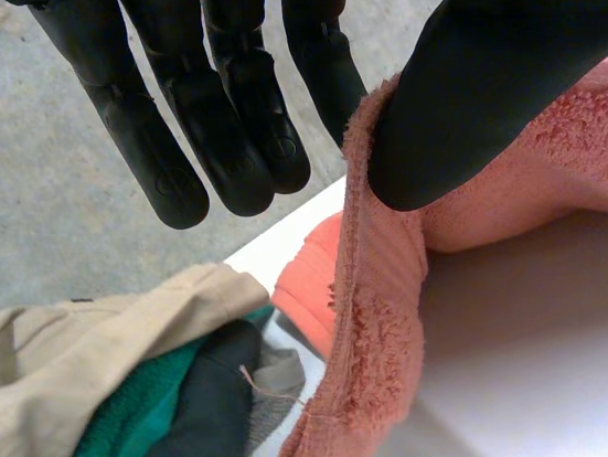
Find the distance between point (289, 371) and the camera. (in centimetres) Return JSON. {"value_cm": 28.7}
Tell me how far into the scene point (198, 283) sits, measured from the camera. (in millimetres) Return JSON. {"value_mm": 276}
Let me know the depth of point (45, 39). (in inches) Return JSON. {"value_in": 20.1}
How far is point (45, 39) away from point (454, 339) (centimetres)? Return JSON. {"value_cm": 55.9}
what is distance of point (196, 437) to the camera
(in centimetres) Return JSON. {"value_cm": 24.2}
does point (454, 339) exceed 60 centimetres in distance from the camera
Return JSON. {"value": false}
